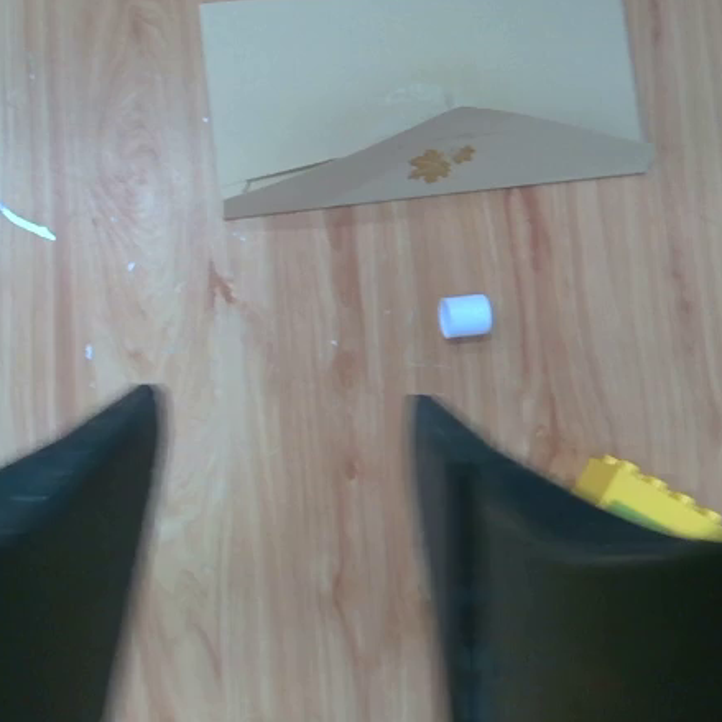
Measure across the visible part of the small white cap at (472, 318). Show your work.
Actual span ≈ 2.7 cm
Edges: (438, 318), (494, 318)
Apparent span = 494 - 438 = 56 px
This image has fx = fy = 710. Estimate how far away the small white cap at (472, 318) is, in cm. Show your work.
Distance from the camera = focal length × actual span / apparent span = 710 × 2.7 / 56 = 34.2 cm
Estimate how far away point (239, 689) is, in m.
0.343
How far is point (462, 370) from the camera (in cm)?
35.7
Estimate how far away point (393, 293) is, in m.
0.356
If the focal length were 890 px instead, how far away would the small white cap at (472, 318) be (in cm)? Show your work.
Distance from the camera = focal length × actual span / apparent span = 890 × 2.7 / 56 = 42.9 cm
